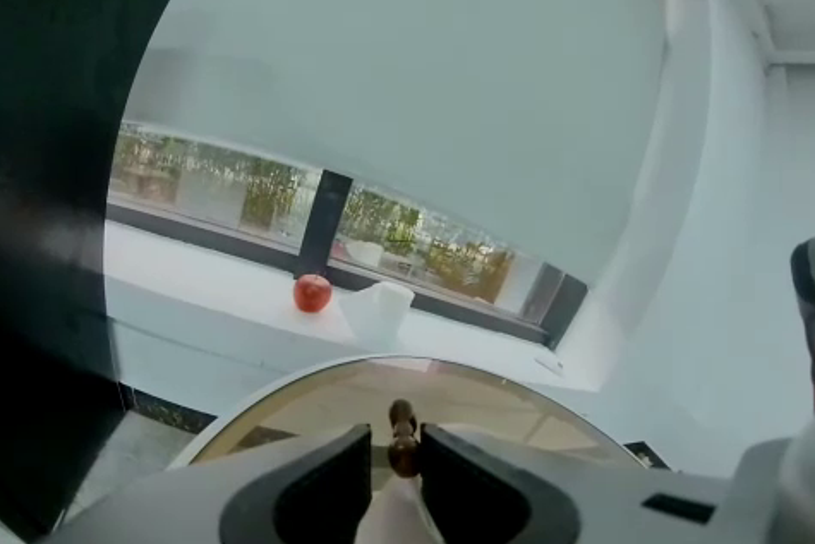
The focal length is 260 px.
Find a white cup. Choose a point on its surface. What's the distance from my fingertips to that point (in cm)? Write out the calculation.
Where the fingertips would meet: at (415, 419), depth: about 11.0 cm
White cup: at (381, 308), depth: about 53.6 cm
Ahead = object depth - fingertip depth = 53.6 - 11.0 = 42.6 cm
Right of the fingertips: about -4.1 cm
Down from the fingertips: about -3.8 cm
Distance = sqrt(ahead^2 + right^2 + down^2) = sqrt(42.6^2 + (-4.1)^2 + (-3.8)^2) = 43.0 cm
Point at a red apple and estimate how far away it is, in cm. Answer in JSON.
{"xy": [311, 292], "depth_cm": 50.5}
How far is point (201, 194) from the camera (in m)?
0.692
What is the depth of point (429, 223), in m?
0.844
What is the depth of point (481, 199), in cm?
59.5
